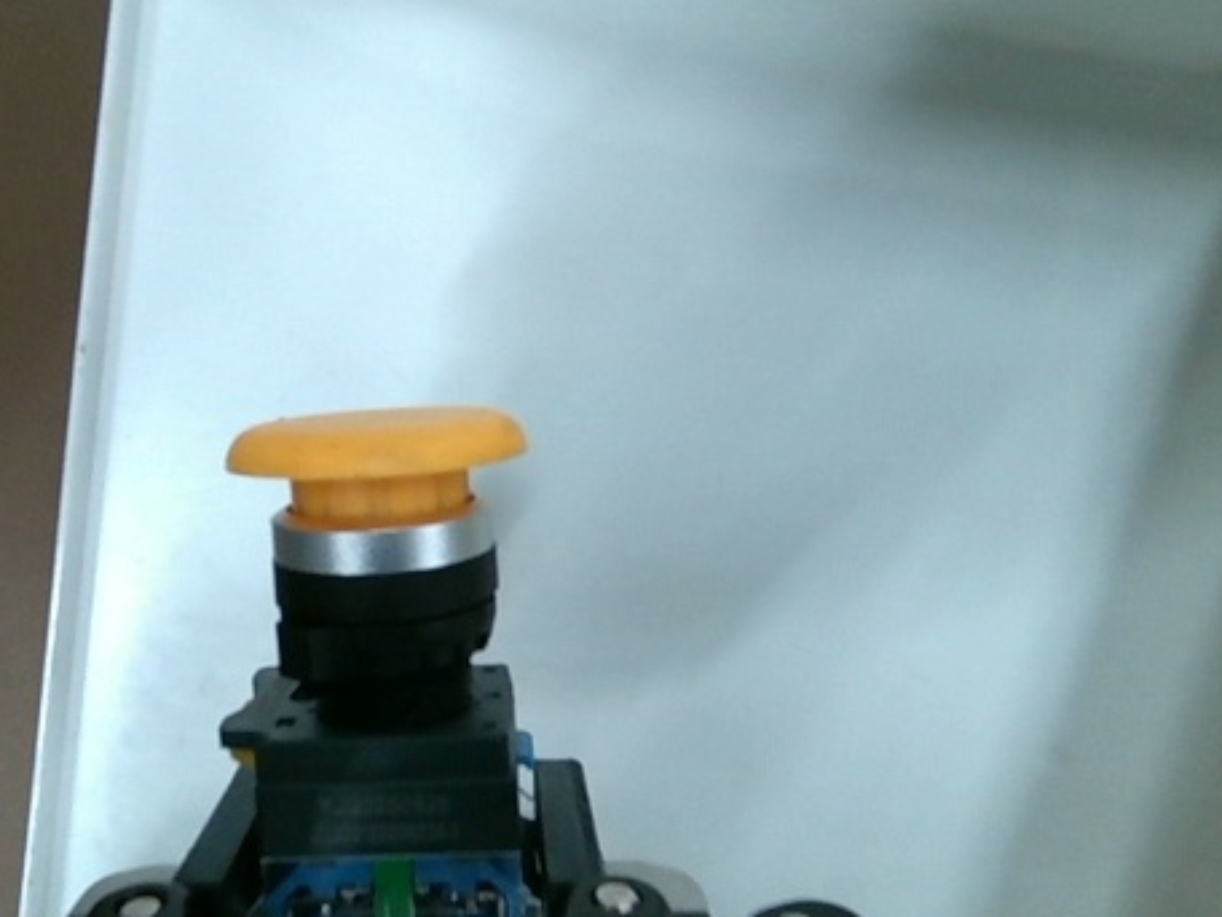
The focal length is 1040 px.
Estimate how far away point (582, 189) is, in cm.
22.0
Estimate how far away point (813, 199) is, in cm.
21.7
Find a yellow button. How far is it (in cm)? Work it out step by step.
Position in the image: (365, 470)
Opposite edges: (253, 476), (502, 460)
Size in pixels = √((502 - 253)² + (476 - 460)²) = 250 px
Real size ≈ 3.2 cm
Depth = focal length · real size / size in pixels = 1040 · 3.2 / 250 = 13.3 cm
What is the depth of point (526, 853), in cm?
13.8
